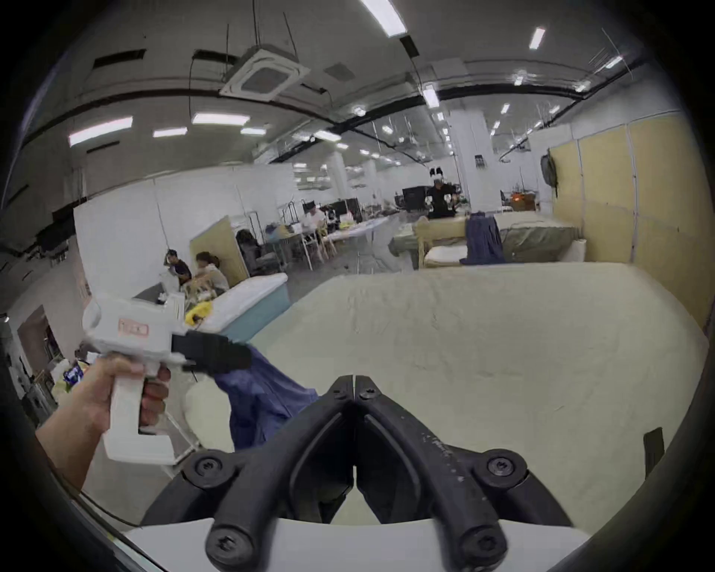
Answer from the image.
For this image, determine the depth of point (202, 172). In meters, please. No need to be exact. Return JSON.

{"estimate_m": 3.8}

What's the range from the camera to point (177, 222) in meters? No need to be exact. Return JSON.

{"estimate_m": 3.3}

At what distance from the camera does point (304, 335) appear in meters? No need to be exact. Return JSON.

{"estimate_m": 0.8}

